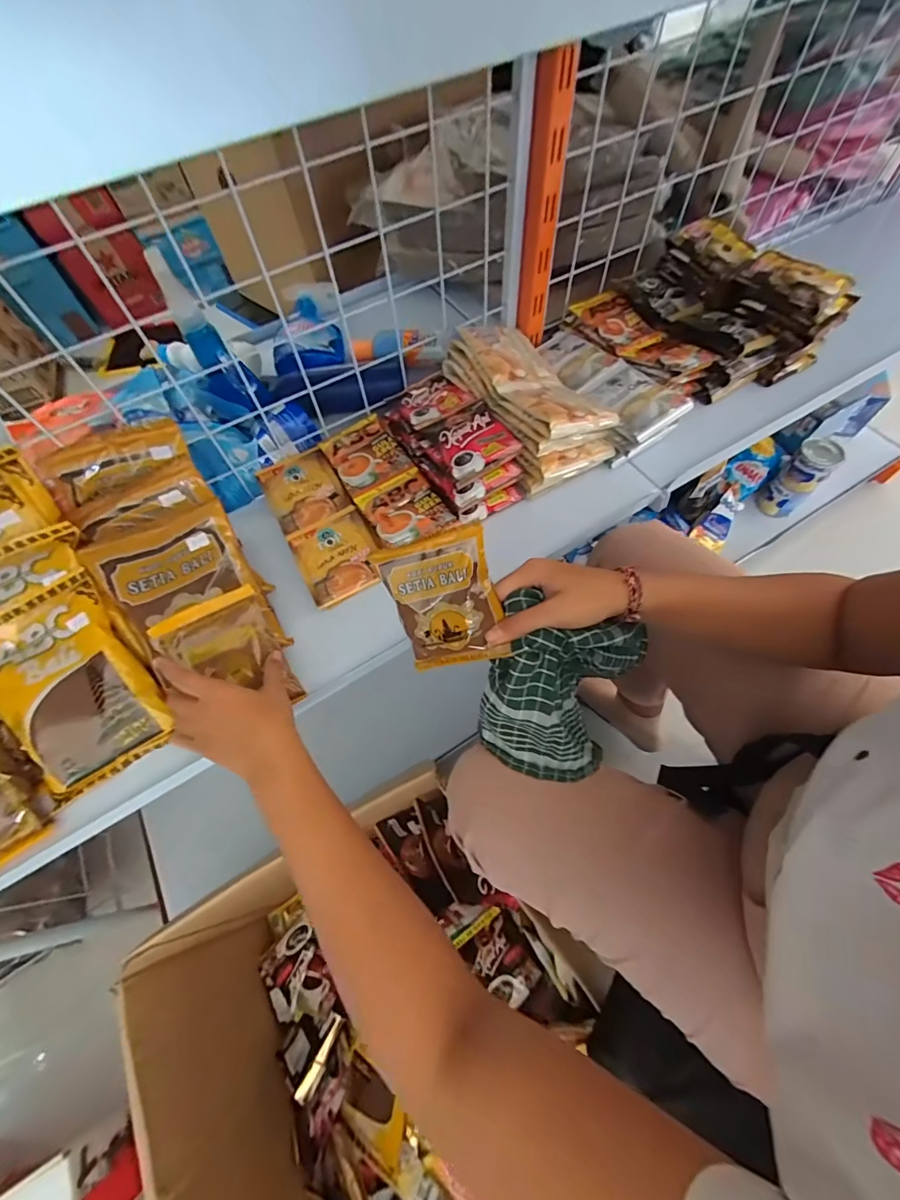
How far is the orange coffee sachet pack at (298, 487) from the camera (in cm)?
54.9
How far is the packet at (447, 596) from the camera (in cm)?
35.6
